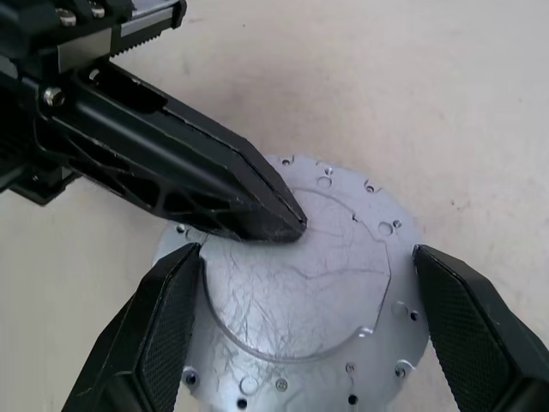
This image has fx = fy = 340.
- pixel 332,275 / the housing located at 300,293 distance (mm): 10
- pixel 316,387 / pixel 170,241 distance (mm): 63
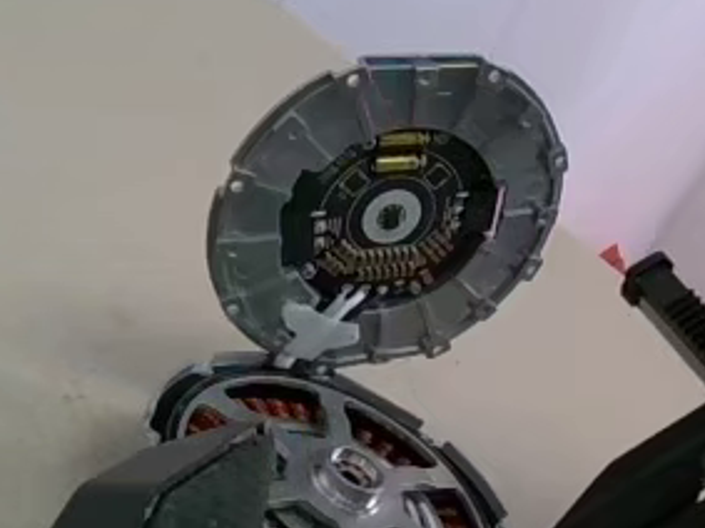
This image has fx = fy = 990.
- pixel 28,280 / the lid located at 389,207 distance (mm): 133
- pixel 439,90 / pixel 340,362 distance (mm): 76
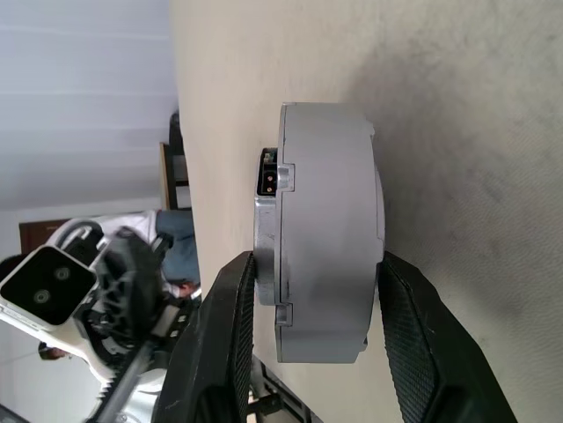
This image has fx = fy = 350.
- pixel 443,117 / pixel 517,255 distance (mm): 43
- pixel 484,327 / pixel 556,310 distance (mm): 20
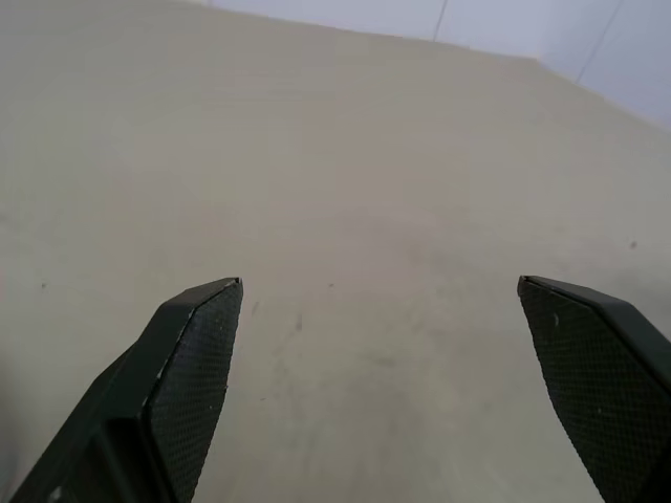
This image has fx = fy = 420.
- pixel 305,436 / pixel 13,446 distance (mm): 93
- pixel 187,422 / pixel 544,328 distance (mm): 77
